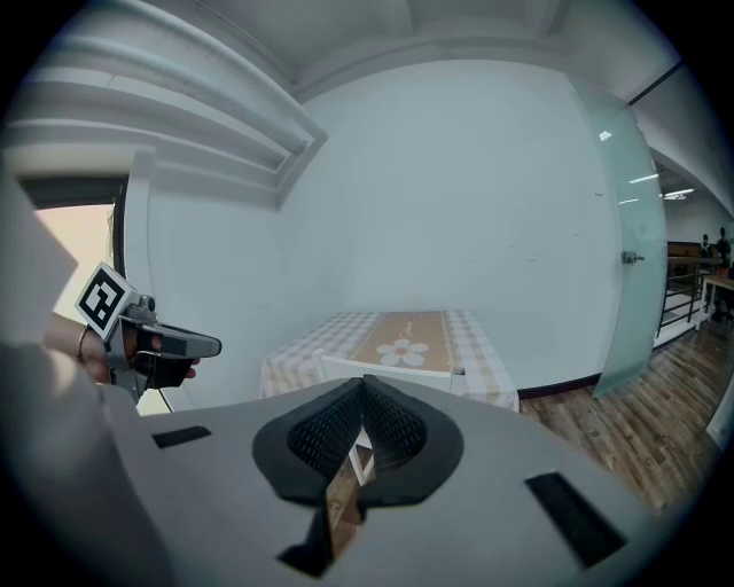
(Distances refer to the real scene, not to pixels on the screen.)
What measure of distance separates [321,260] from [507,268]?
1.11 m

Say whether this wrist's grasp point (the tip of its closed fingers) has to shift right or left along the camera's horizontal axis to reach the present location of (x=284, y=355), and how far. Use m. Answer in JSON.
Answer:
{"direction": "left", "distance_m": 0.311}

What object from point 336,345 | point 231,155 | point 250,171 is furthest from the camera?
point 250,171

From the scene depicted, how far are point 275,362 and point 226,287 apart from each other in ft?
2.13

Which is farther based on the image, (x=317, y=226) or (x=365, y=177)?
(x=317, y=226)

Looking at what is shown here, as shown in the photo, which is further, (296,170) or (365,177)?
(296,170)

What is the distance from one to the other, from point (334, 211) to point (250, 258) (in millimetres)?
646

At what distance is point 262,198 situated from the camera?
1.11 meters

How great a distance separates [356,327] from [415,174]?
876 mm

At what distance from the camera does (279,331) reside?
121.8cm

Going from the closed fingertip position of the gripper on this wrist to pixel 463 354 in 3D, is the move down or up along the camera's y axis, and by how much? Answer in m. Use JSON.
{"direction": "down", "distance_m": 0.143}

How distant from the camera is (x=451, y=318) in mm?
771

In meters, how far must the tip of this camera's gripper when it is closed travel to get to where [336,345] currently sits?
0.60

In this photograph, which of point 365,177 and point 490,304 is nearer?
point 490,304

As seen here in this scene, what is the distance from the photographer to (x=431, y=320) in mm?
782

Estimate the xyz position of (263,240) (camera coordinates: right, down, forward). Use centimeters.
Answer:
(-75.0, -38.2, 113.3)

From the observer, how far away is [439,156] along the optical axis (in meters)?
0.75

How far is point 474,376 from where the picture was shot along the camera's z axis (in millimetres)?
381

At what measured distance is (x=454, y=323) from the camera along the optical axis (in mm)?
703

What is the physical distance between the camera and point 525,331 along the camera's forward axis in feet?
2.56

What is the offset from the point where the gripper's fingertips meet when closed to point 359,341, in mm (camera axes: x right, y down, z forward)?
(-18, 147, 586)

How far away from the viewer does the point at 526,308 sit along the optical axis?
2.489 feet

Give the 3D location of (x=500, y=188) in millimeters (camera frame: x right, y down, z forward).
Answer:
(708, -545, 691)

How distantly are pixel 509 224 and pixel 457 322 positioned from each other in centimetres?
60.4

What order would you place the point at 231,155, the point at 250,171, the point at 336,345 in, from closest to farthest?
the point at 336,345, the point at 231,155, the point at 250,171

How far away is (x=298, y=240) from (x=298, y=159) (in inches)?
23.41

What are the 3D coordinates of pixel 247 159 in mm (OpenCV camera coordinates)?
(-857, -960, 923)
